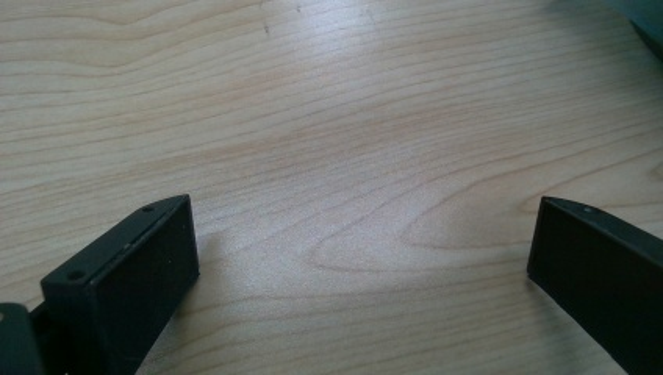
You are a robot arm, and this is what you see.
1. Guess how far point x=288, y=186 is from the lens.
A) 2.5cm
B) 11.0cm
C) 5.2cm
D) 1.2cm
B) 11.0cm
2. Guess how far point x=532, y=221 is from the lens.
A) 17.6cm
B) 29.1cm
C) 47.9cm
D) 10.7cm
D) 10.7cm
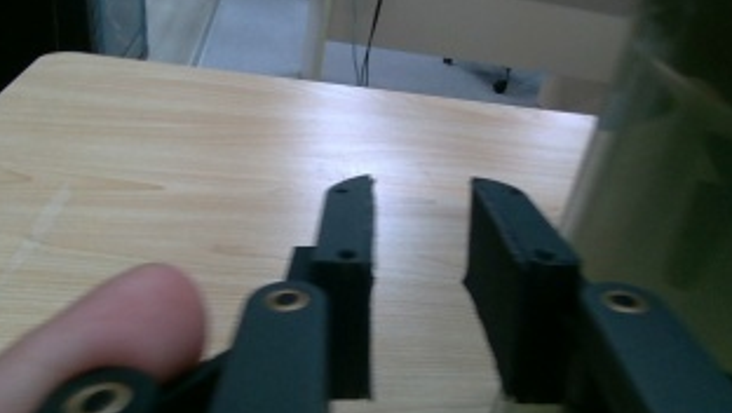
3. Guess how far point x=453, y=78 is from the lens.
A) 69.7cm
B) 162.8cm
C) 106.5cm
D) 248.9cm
D) 248.9cm
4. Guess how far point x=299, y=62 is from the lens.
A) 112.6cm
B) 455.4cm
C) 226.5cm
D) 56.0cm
C) 226.5cm
